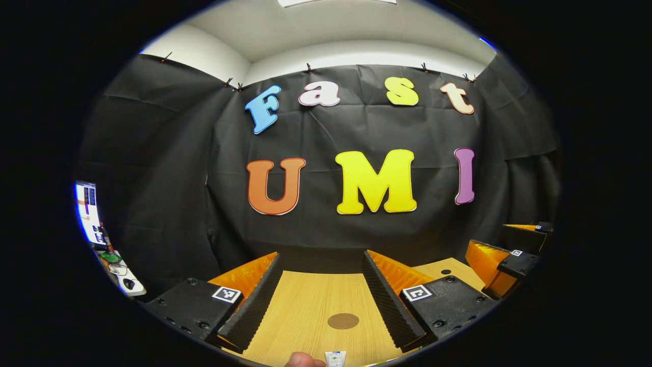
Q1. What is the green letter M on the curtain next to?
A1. The M is yellow, not green; it's between the U and the I.

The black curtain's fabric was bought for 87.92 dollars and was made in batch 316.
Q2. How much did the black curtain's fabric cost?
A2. 87.92 dollars

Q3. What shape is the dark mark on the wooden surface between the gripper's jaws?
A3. It is a flat oval.

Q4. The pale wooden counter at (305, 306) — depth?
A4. 0.360 m.

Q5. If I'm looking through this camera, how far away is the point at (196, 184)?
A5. 0.592 m.

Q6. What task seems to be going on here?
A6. Unclear; perhaps setting up or testing a gripper.

